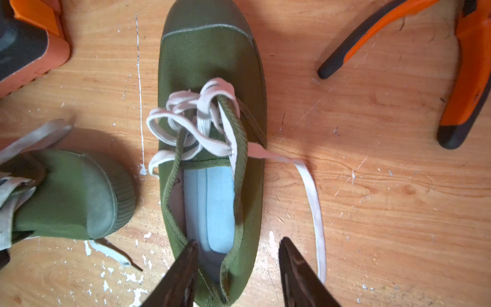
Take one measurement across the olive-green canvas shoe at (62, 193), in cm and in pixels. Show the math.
Actual size ≈ 13.6 cm
Edges: (50, 121), (70, 238)
Apparent size = √((70 - 50)² + (238 - 121)²) = 119 px
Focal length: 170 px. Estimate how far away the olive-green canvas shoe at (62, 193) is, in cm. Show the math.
Depth = focal length · actual size / apparent size = 170 · 13.6 / 119 = 19.4 cm
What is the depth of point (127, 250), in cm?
22.6
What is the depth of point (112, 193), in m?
0.183
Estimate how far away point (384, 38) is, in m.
0.156
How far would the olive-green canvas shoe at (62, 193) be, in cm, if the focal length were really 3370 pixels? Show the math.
Depth = focal length · actual size / apparent size = 3370 · 13.6 / 119 = 385.1 cm
